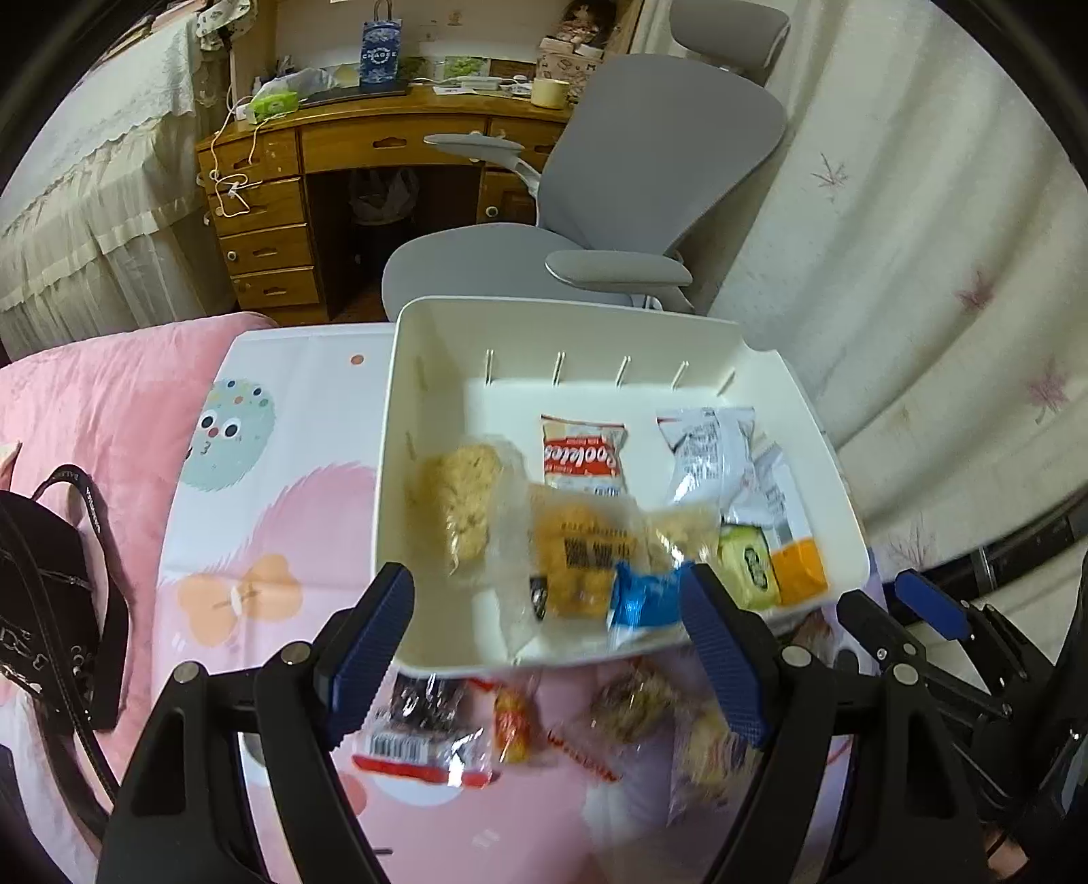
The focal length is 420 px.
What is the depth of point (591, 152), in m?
0.657
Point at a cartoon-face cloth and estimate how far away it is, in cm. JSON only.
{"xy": [266, 593], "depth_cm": 23.3}
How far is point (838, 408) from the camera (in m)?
0.397
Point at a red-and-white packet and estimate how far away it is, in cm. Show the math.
Pixel: (579, 452)
Edge pixels: (543, 451), (619, 460)
Span in the image = sqrt((619 - 543)**2 + (460 - 451)**2) = 77 px
Real span ~ 5.8 cm
Depth = focal length * real span / span in the image = 420 * 5.8 / 77 = 31.6 cm
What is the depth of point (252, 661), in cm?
20.7
